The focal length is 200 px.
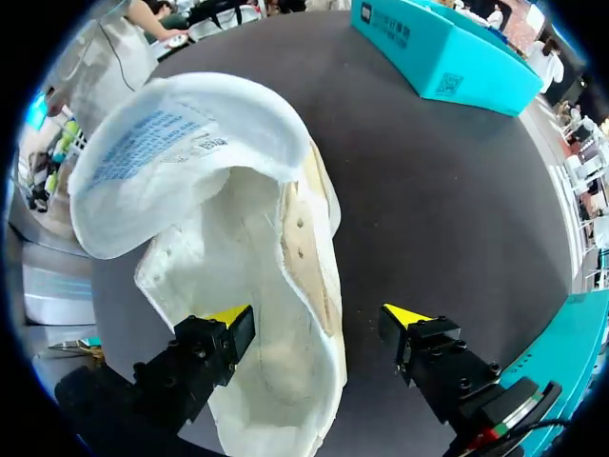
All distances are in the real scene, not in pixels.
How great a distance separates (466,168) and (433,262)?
0.134m

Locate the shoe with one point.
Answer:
[239, 287]

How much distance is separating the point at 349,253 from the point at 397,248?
46mm

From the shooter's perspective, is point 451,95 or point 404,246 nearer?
point 404,246

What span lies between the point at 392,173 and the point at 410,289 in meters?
0.118

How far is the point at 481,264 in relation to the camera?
0.546 feet

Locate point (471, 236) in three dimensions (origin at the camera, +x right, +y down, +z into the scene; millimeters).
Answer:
(169, 3, 174)

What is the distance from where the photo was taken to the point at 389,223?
181 millimetres

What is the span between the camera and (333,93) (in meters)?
0.222

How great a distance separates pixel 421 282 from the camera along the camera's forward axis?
6.60 inches

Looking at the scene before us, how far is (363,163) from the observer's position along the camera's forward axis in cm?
19.6

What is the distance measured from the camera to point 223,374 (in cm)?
6.6

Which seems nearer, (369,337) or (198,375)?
(198,375)

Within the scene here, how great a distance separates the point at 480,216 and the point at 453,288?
0.305ft

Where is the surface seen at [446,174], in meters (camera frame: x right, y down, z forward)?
(0.149, -0.069, 0.190)

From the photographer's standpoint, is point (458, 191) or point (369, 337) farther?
point (458, 191)

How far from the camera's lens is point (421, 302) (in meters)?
0.164

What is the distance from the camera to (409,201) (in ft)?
0.607

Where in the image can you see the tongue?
(163, 153)
